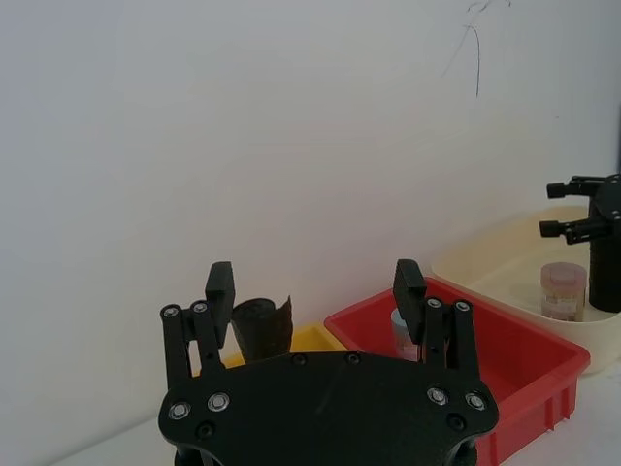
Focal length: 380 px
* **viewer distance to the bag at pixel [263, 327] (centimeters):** 36
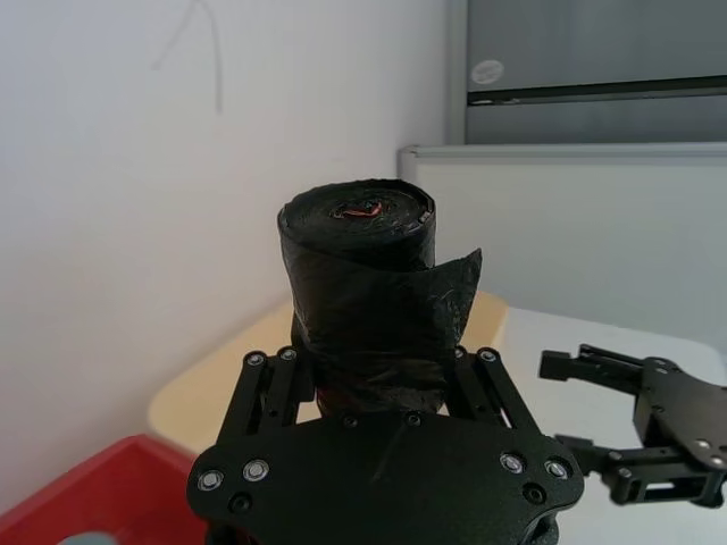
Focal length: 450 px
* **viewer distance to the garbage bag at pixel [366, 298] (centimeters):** 13
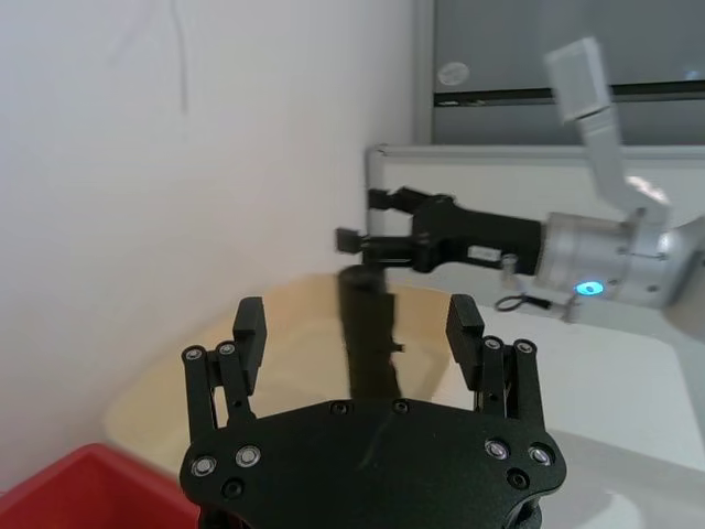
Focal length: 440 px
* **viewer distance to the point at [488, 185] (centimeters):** 82
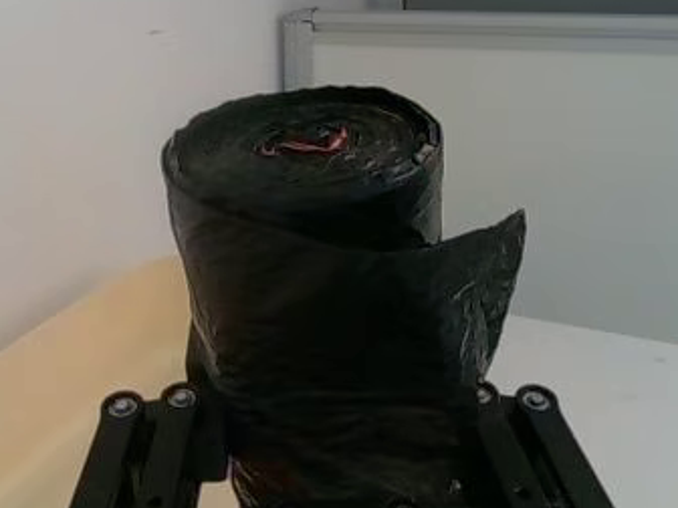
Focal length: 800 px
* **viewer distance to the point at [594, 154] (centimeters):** 82
